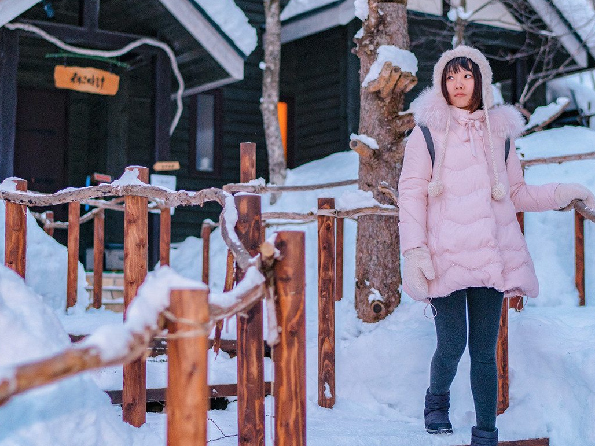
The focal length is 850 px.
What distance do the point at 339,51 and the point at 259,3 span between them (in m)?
1.50

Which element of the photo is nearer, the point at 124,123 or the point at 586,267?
the point at 586,267

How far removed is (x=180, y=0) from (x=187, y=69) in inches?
53.7

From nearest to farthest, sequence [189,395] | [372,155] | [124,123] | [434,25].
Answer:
[189,395] → [372,155] → [124,123] → [434,25]

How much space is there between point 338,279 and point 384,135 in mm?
1625

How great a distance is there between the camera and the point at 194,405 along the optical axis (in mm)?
1967

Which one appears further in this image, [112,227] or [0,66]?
[112,227]

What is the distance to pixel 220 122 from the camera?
13.2 meters

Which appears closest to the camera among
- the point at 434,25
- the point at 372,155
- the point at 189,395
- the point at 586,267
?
the point at 189,395

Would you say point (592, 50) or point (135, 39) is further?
point (592, 50)

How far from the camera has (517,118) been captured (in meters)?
3.93

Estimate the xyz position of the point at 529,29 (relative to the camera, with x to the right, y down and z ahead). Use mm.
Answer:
(3686, -3082, 13138)

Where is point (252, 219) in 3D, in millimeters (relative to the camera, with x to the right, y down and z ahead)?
(-175, -16, 3363)

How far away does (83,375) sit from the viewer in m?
3.15

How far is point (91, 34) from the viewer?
988cm

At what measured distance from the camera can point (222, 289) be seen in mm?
9760

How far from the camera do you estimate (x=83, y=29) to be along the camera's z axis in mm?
9832

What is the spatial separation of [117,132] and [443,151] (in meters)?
8.32

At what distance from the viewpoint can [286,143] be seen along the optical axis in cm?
1430

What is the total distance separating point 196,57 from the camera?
10.5 m

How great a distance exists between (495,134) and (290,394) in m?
1.84

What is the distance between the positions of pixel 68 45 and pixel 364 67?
4634 millimetres

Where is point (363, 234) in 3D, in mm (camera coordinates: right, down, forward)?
(522, 88, 6659)
